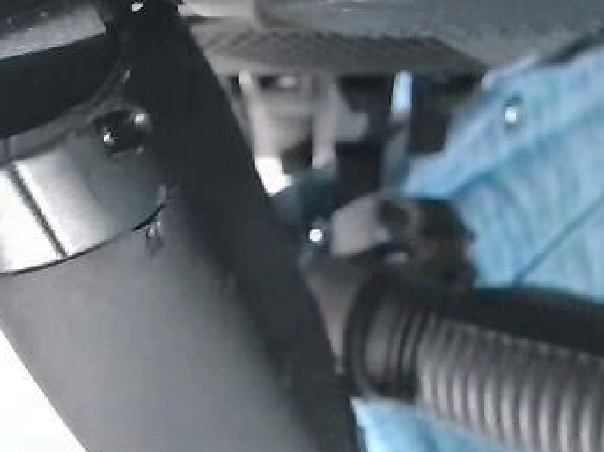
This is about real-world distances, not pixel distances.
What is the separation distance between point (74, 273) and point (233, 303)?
0.063 feet

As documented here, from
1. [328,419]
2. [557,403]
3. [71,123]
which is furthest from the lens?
[557,403]

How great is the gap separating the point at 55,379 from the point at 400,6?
6.4 centimetres

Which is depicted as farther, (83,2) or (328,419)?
(328,419)

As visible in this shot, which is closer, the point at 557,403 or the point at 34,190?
the point at 34,190

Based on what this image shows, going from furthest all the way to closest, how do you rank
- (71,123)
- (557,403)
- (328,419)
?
(557,403), (328,419), (71,123)

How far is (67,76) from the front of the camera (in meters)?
0.06

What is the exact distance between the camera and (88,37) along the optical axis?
0.191 feet

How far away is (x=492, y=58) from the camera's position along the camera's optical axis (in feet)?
0.28

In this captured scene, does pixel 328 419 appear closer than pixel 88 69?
No

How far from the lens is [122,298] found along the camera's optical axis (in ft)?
0.21

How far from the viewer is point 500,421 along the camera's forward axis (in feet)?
0.47

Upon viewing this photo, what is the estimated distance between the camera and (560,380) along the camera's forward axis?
0.434 ft

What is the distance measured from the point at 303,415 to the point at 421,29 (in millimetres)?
57

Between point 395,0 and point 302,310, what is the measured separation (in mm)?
44

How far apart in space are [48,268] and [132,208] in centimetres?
1.2

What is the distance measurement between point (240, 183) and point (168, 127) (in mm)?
13

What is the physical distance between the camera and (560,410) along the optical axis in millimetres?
131

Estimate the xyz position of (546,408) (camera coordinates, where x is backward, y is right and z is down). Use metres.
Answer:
(-0.133, 0.062, 0.046)

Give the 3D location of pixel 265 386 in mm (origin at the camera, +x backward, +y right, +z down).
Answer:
(-73, -5, 22)

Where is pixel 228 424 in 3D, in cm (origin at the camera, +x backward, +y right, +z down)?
(-7.3, -1.0, 2.8)

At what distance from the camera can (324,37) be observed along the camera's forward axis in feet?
0.26

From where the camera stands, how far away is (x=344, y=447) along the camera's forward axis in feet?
0.28
